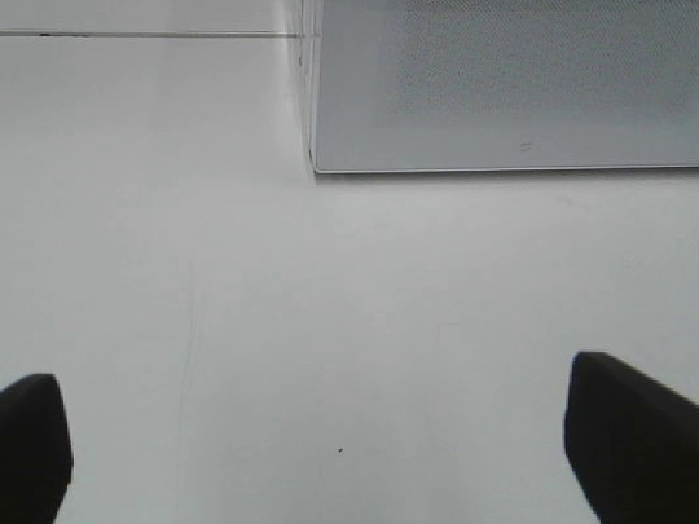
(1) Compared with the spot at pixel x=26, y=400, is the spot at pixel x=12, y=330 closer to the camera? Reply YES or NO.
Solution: NO
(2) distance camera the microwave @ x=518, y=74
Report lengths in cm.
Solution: 47.5 cm
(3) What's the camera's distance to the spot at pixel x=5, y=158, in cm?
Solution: 53.3 cm
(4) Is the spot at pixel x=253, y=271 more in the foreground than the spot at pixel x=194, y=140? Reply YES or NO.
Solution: YES
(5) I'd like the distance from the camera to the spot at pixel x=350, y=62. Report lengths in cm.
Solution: 44.3 cm
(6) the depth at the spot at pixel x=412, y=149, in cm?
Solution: 51.7 cm
